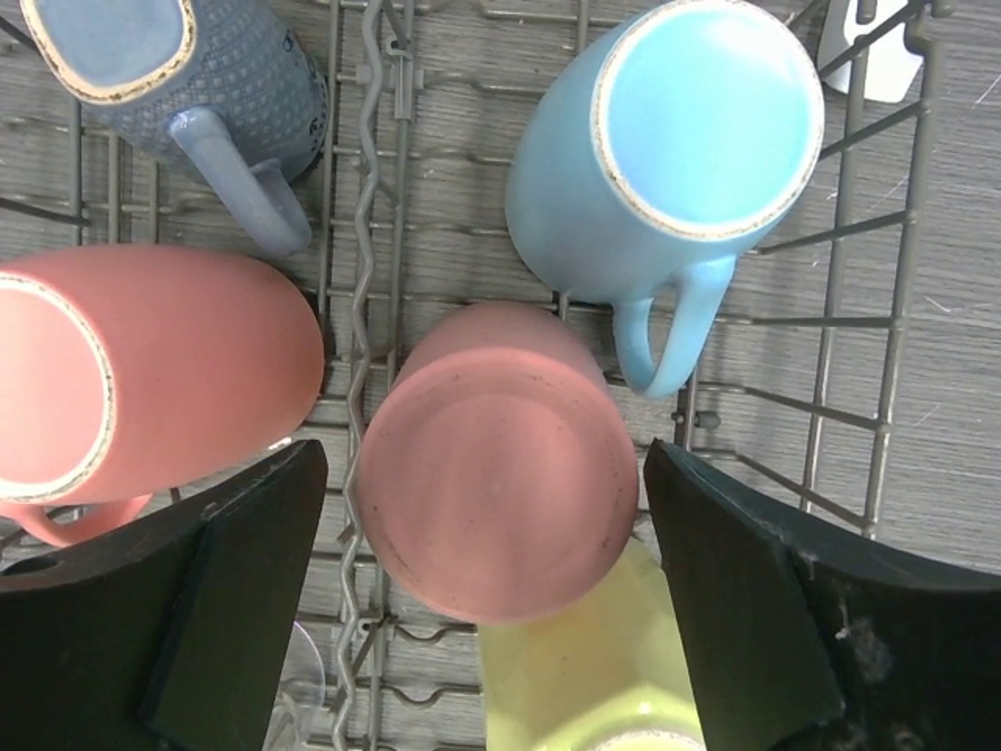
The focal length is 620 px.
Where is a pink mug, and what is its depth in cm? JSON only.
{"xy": [158, 363], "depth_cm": 15.6}
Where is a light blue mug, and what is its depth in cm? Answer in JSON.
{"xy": [668, 147], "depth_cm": 14.5}
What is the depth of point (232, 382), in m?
0.182
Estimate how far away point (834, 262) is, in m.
0.201
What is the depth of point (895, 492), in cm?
26.6
